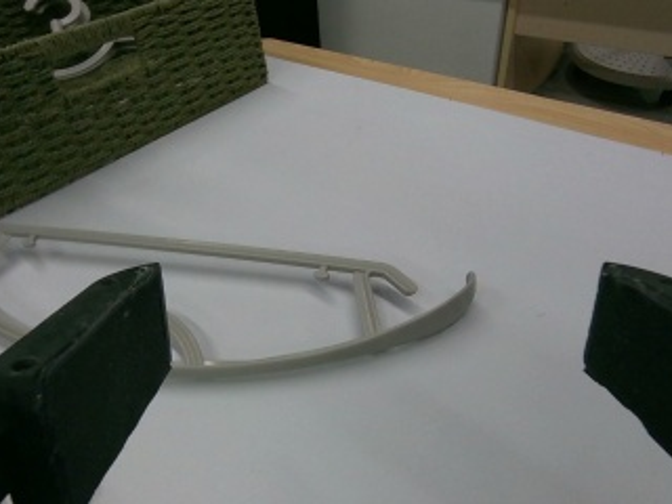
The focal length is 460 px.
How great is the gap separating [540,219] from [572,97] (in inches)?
64.29

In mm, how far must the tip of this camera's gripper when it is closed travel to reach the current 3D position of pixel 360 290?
175

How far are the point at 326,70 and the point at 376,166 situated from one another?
0.762ft

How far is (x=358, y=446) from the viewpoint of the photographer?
8.81 inches

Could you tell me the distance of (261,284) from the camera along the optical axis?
31.2 cm

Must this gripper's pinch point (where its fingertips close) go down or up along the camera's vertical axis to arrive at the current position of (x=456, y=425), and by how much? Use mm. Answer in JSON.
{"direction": "down", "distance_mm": 80}

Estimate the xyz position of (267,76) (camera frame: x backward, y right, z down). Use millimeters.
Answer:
(-554, -83, -213)

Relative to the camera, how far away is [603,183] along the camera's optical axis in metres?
0.354

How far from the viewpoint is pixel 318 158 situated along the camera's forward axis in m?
0.422

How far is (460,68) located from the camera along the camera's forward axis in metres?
1.534

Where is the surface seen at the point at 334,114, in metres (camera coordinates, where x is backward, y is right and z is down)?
(-0.482, -0.001, -0.145)

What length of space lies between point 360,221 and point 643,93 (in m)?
1.788

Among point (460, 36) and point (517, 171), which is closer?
point (517, 171)

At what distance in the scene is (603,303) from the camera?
88 mm

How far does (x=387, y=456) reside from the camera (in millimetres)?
219

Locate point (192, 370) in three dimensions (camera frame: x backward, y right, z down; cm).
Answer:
(-25.6, -8.1, 6.7)

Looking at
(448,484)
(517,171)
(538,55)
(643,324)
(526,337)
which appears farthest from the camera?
(538,55)

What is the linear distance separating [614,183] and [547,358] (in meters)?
0.182

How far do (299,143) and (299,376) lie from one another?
0.848ft

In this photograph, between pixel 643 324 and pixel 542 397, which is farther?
pixel 542 397

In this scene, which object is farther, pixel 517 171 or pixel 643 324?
pixel 517 171

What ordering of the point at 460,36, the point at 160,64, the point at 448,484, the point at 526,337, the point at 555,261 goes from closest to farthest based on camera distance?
the point at 448,484, the point at 526,337, the point at 555,261, the point at 160,64, the point at 460,36

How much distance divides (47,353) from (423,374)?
21.4 cm

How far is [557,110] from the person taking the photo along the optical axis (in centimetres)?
47.6

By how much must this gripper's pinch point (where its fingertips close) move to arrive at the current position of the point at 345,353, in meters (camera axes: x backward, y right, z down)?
(-0.145, -0.003, 0.051)

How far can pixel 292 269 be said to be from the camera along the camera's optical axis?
319 millimetres

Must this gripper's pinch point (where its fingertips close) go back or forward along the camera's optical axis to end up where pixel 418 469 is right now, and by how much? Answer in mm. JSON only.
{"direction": "forward", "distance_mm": 101}
